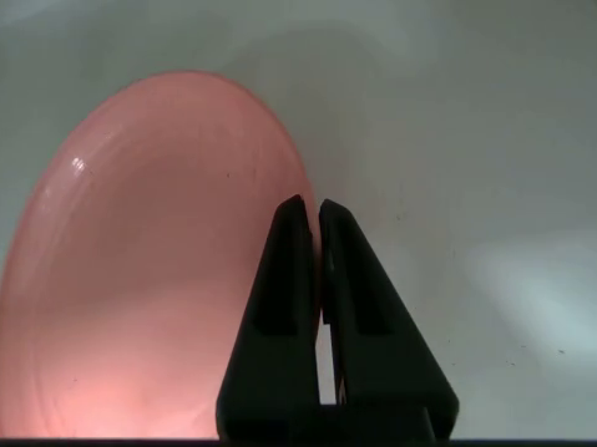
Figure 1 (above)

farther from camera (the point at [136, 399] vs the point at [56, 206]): the point at [56, 206]
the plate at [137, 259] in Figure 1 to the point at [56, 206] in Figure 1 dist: 50 mm
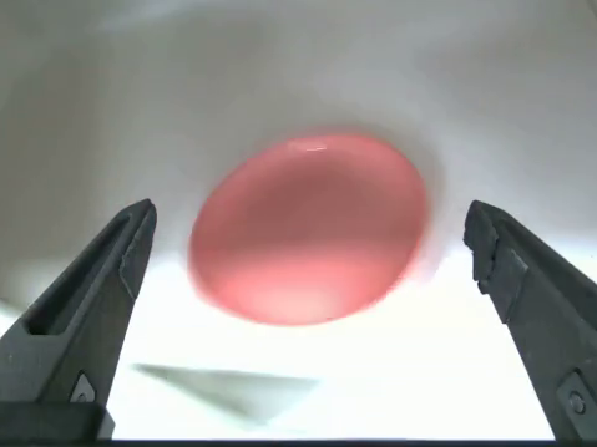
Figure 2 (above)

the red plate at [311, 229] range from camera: 263 mm
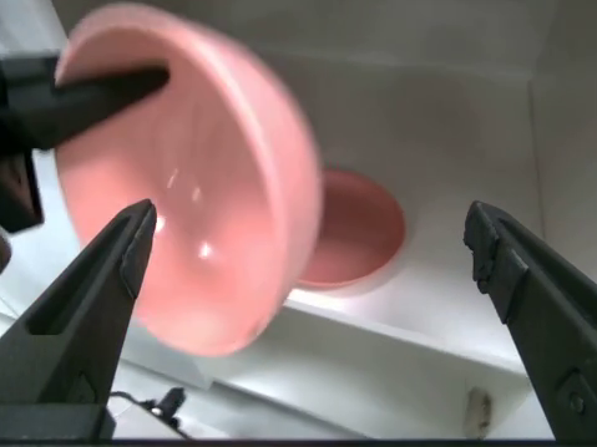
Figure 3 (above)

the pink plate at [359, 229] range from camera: 405 mm
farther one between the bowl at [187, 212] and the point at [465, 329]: the point at [465, 329]
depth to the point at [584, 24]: 426 mm
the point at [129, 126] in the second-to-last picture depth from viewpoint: 421 mm
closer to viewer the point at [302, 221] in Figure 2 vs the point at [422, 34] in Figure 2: the point at [302, 221] in Figure 2
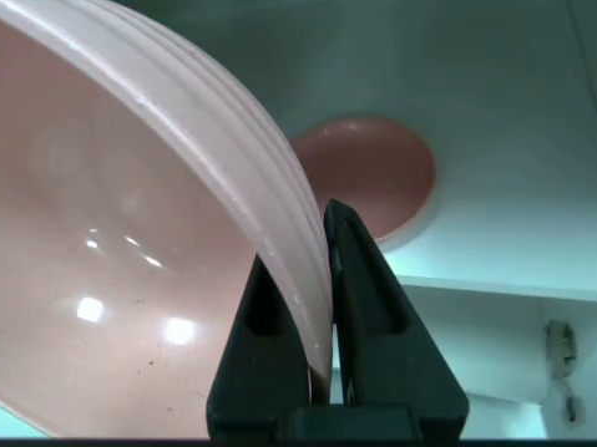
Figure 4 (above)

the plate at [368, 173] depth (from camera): 378 mm
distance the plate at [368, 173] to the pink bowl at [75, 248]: 280 mm
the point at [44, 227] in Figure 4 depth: 138 mm
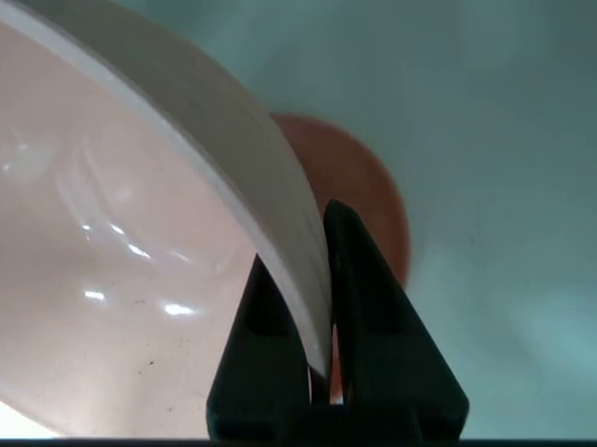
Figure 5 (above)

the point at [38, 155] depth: 130 mm
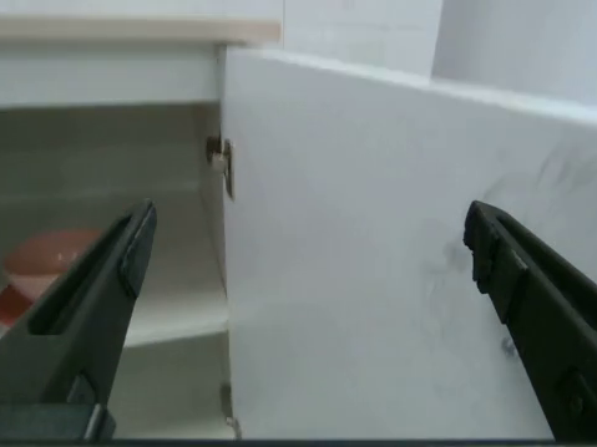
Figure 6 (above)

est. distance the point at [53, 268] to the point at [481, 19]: 894 mm
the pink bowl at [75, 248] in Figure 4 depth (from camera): 144 mm
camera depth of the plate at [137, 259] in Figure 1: 161 mm
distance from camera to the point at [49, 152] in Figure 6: 763 mm
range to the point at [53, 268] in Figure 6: 562 mm
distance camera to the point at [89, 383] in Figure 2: 76 mm
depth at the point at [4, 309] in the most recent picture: 498 mm
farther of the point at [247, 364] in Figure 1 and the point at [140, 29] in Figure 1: the point at [140, 29] in Figure 1
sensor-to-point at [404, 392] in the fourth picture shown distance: 66 mm
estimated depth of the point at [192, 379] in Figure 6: 744 mm
